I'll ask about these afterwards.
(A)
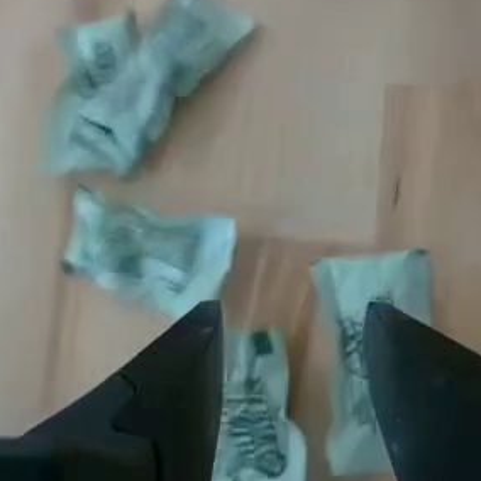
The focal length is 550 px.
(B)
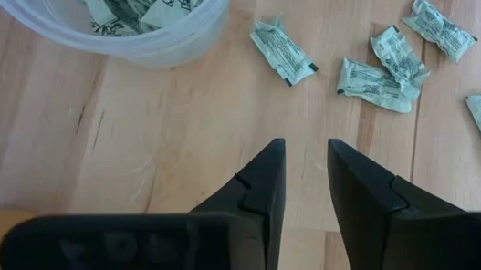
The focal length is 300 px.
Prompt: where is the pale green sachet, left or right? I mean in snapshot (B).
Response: right

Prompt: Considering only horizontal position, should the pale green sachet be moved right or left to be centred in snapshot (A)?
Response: right

